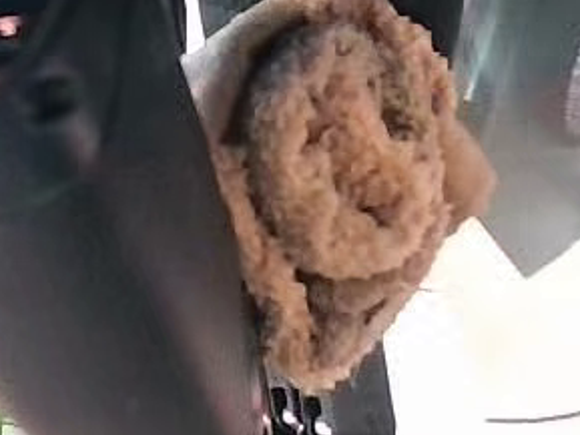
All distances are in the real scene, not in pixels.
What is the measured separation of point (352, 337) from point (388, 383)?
80 mm

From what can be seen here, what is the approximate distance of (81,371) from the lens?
81 mm

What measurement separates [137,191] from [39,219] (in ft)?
0.036

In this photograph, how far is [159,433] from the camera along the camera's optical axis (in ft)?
0.307

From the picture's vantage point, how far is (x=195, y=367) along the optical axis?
9.0cm

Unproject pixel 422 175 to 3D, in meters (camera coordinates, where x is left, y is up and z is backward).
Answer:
(-0.019, 0.007, -0.092)

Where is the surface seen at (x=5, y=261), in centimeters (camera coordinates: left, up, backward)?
(3.2, -0.5, -6.7)

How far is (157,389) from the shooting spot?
8.8cm

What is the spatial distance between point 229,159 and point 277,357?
0.114ft

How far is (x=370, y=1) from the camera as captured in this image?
0.292ft

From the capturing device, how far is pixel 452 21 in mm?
111

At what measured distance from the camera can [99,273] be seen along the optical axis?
0.072 meters

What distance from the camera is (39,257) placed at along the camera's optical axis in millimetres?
68

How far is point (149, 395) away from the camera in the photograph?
88 millimetres

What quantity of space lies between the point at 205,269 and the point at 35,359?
24 millimetres

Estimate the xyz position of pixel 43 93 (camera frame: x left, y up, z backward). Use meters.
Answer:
(0.024, 0.012, -0.056)
